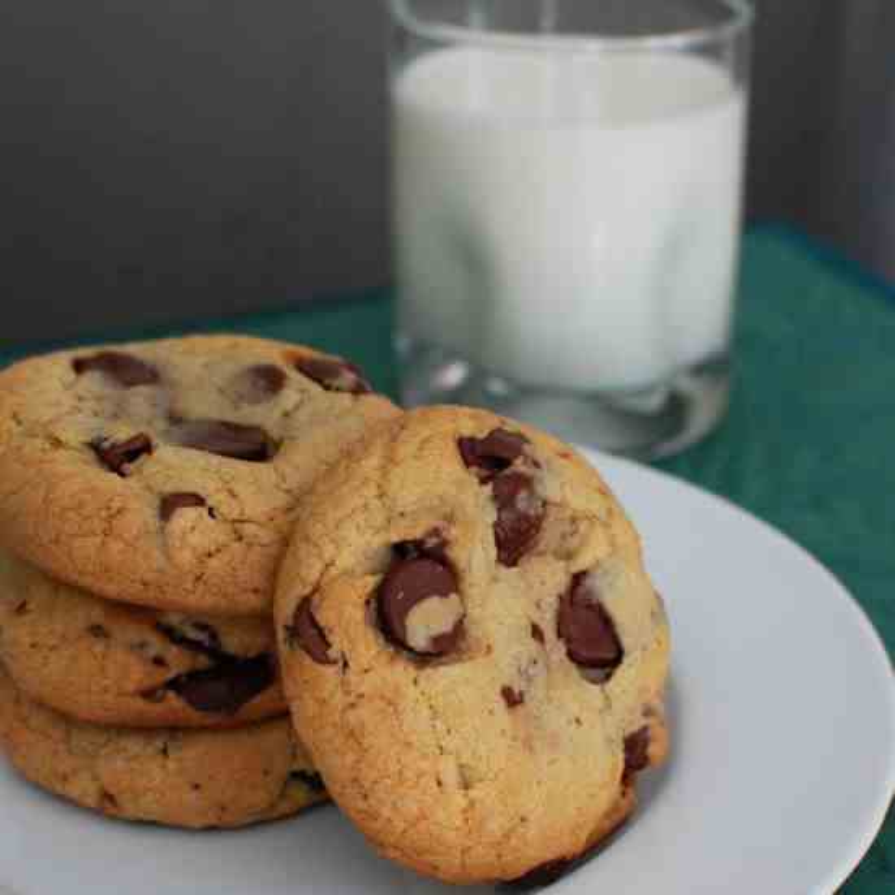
the glass base length (millimeters) = 72
length of the melted chocolate chunk at (225, 684) (millimeters) = 18
the white milk span across (millimeters) = 74
